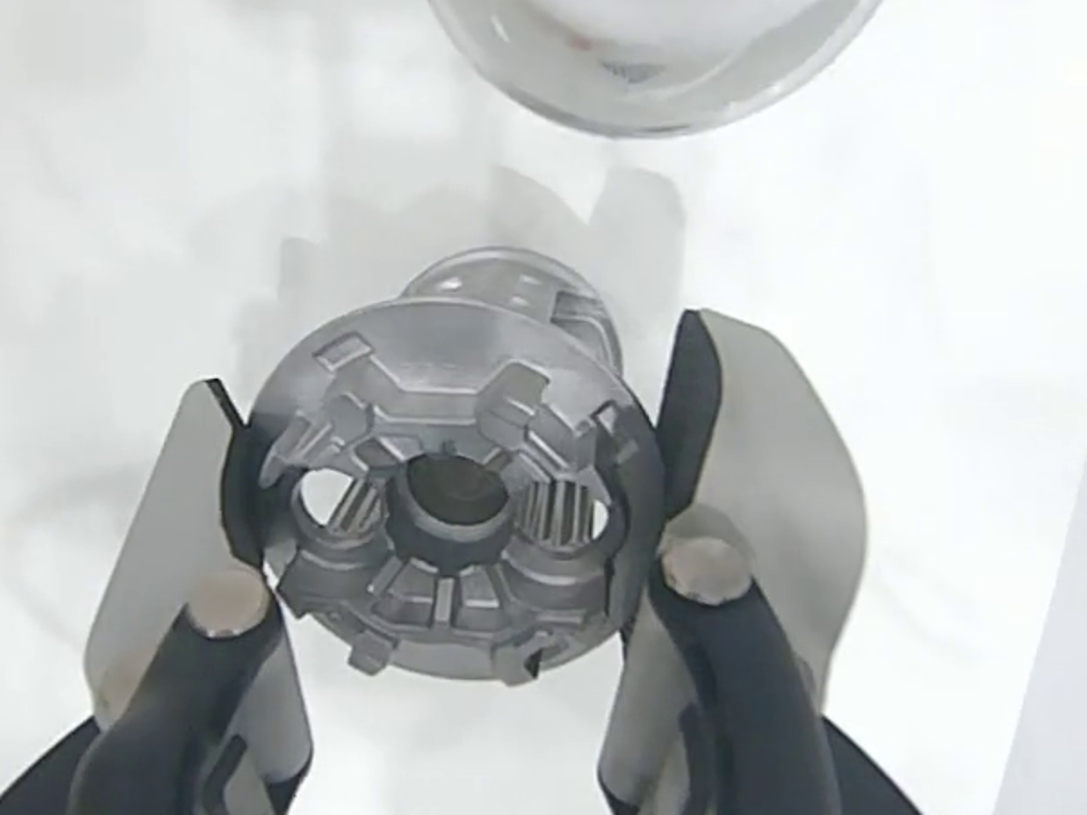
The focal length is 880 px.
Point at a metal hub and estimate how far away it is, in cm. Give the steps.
Location: (489, 532)
Edges: (385, 301), (530, 678)
Size in the image = √((530 - 385)² + (678 - 301)²) = 404 px
True size ≈ 5.5 cm
Distance from the camera = focal length × true size / size in the image = 880 × 5.5 / 404 = 12.0 cm
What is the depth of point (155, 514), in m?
0.102
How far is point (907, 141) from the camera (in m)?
0.157
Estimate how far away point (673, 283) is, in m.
0.172
